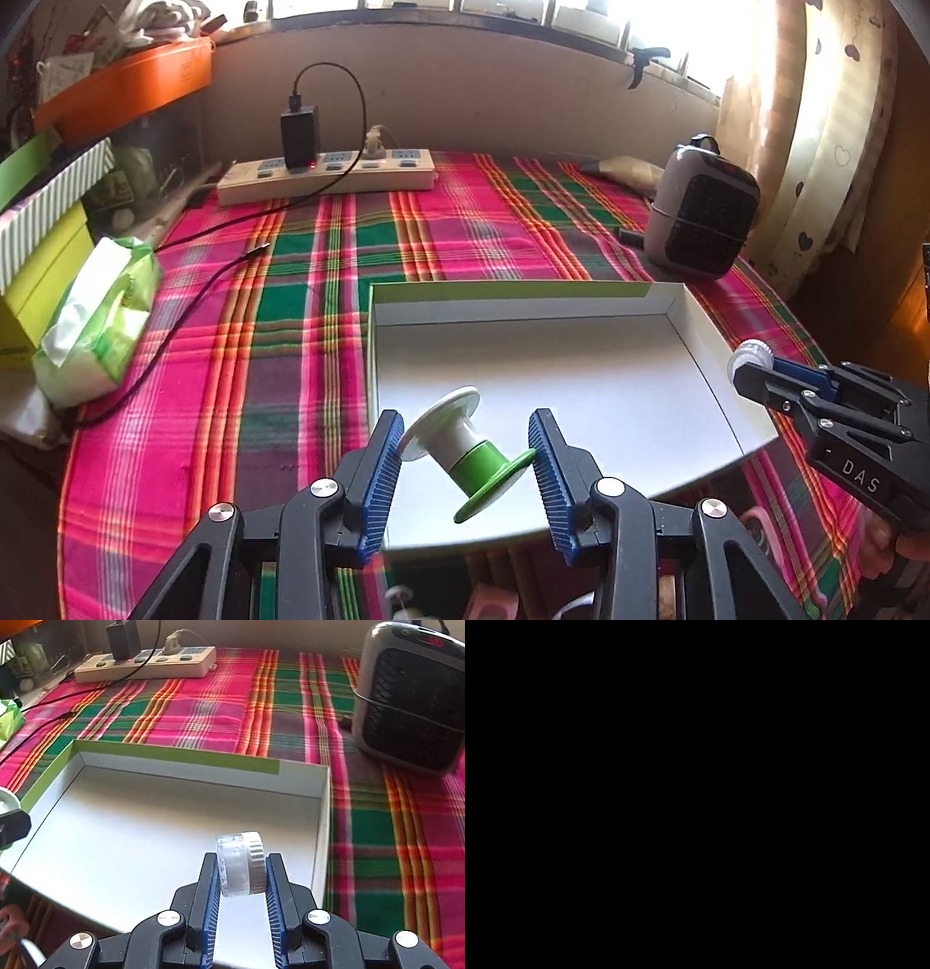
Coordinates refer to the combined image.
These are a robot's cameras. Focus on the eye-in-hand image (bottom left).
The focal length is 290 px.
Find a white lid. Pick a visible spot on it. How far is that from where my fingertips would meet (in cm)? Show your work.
Where the fingertips would meet: pixel (241, 869), depth ≈ 12.9 cm
White lid: pixel (240, 863), depth ≈ 10.8 cm
Forward = object depth - fingertip depth = 10.8 - 12.9 = -2.1 cm
Right of the fingertips ≈ -0.1 cm
Down from the fingertips ≈ -0.9 cm
Straight-line distance = sqrt(forward^2 + right^2 + down^2) = sqrt((-2.1)^2 + (-0.1)^2 + (-0.9)^2) = 2.3 cm
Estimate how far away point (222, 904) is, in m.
0.175
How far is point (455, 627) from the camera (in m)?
0.356
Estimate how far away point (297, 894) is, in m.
0.089
